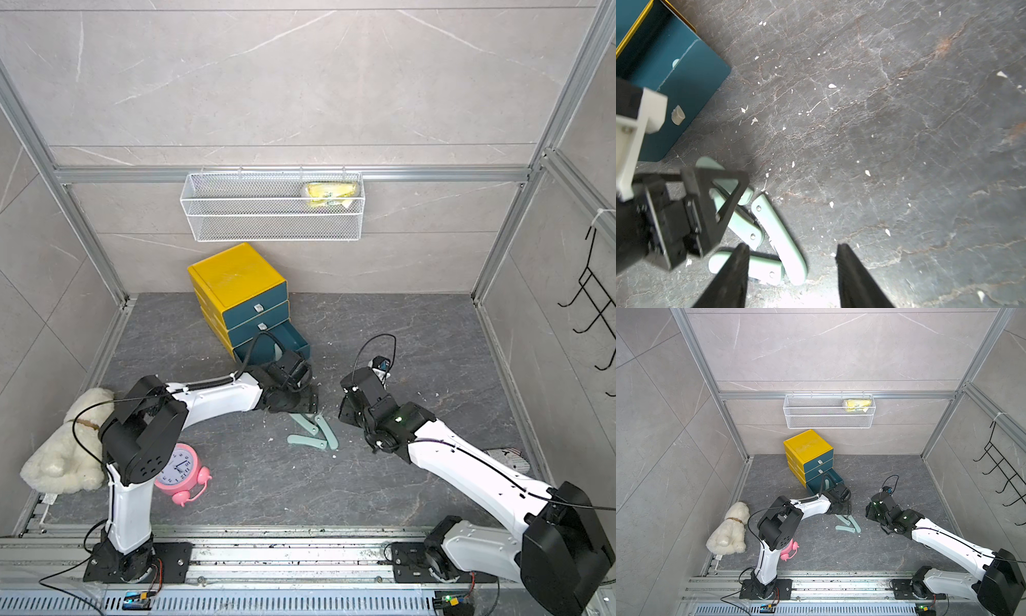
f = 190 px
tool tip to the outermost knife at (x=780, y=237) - 0.132 metres
